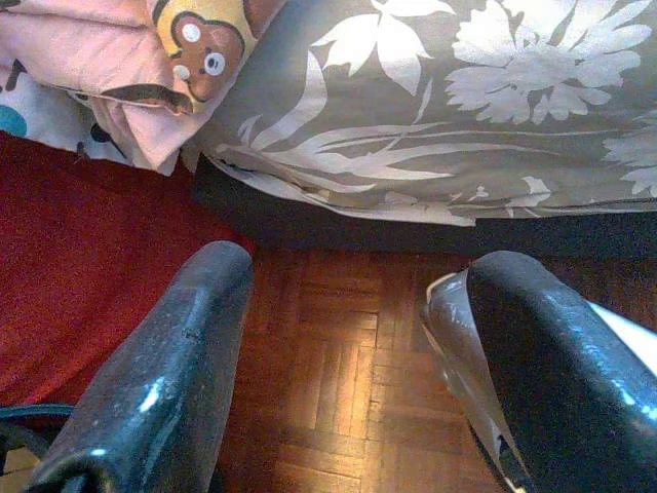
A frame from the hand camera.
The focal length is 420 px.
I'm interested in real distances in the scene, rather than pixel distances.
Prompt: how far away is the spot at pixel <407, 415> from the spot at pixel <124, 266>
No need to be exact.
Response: around 42 centimeters

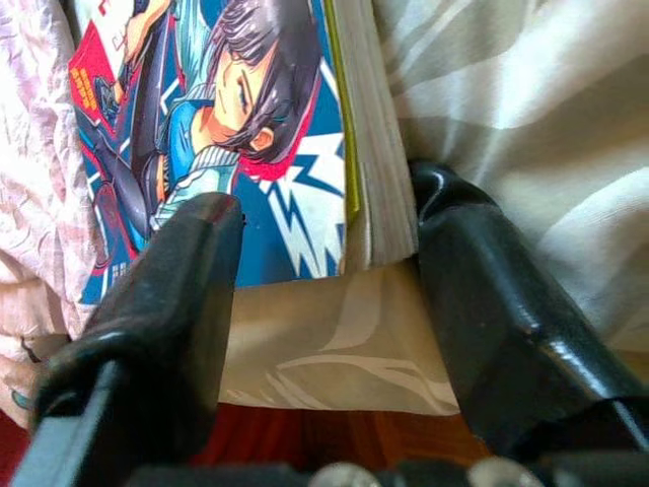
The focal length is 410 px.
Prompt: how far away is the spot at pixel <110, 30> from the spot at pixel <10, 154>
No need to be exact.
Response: around 17 centimeters

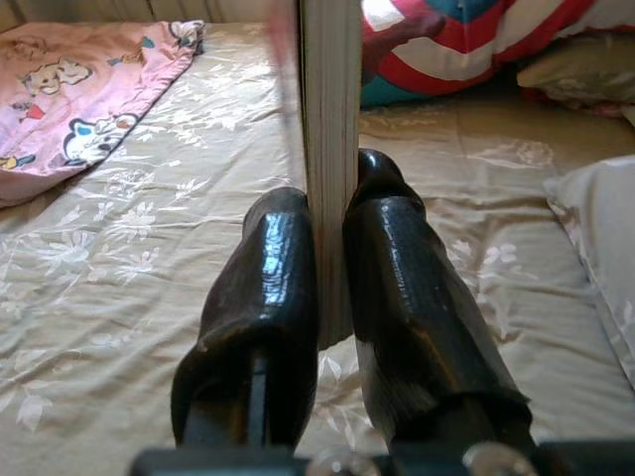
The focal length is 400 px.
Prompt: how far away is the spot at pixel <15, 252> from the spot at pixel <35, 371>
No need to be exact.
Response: around 23 centimeters

